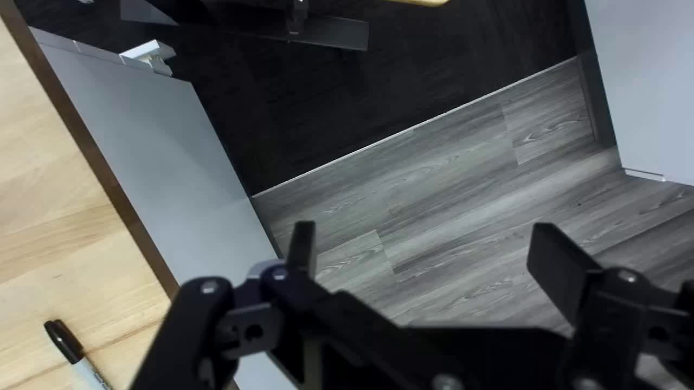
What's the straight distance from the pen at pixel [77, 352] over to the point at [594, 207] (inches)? Roughly 63.9in.
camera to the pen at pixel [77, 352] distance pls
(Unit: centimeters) Roughly 40.6cm.
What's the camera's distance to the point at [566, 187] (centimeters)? Roughly 146.4cm.
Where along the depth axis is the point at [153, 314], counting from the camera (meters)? Roughly 0.418m.
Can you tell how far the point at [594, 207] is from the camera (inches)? Roughly 59.0in.
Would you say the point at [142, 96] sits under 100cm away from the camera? Yep.
